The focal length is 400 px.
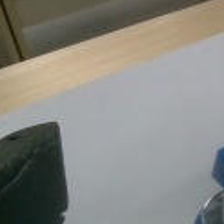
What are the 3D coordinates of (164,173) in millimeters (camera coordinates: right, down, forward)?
(28, 33, 209)

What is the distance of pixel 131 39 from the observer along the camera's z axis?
380 mm

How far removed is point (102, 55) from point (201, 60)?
104 mm

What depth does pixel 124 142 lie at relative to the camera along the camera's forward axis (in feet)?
0.767

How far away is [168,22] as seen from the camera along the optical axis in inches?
15.65

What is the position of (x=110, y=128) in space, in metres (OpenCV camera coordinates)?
(0.000, 0.010, 0.247)

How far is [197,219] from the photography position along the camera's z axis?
0.171 metres

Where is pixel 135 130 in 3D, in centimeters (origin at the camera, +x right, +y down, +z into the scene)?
(1.5, 1.1, 24.1)

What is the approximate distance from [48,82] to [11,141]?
0.258 m

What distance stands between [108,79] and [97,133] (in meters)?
0.058

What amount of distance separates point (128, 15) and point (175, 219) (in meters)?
1.441

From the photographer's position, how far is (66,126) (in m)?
0.256

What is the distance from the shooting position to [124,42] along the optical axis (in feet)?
1.240

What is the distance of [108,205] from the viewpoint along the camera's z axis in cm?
20.1

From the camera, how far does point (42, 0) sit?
1396 millimetres

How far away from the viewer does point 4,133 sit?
0.854 ft
